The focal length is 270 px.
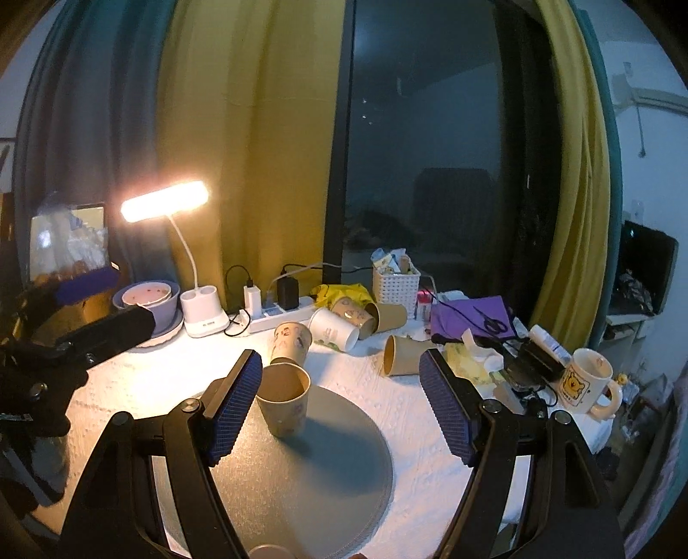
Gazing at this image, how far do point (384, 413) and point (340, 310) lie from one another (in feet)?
0.801

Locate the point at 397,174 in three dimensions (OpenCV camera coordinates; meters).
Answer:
(0.172, -0.326, 0.749)

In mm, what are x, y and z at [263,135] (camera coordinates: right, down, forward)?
(-159, -303, 472)

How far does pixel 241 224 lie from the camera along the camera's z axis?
1.823 ft

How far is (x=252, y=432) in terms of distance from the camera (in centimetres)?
30.1

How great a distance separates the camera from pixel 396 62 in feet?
2.052

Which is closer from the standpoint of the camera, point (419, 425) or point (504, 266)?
point (419, 425)

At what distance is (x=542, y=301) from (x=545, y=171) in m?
0.535

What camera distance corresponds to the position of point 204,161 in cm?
43.6

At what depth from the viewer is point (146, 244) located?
0.496m

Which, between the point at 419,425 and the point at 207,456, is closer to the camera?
the point at 207,456

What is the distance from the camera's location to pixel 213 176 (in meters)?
0.459

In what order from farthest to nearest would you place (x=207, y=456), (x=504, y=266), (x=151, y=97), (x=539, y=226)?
(x=504, y=266) → (x=539, y=226) → (x=151, y=97) → (x=207, y=456)

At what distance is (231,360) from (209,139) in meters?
0.432

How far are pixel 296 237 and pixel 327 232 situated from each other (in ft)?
0.343

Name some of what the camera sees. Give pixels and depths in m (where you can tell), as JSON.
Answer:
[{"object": "brown cup", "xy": [402, 355], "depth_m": 0.404}, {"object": "lit desk lamp", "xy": [165, 202], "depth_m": 0.346}, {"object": "patterned cup", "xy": [291, 342], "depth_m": 0.427}, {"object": "Pooh mug", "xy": [587, 380]}, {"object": "mat", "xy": [318, 481], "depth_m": 0.241}]

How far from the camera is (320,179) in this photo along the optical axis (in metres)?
0.534

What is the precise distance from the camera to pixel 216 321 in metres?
0.545
